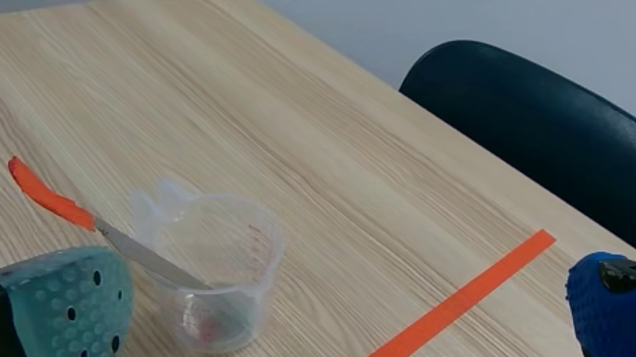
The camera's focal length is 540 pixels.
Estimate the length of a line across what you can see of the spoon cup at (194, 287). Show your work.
Actual size ≈ 10.7 cm
Edges: (183, 343), (213, 194)
Size in pixels = √((213 − 183)² + (343 − 194)²) = 152 px
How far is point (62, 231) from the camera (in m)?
0.439
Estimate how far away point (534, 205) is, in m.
0.581
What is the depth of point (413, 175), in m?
0.580
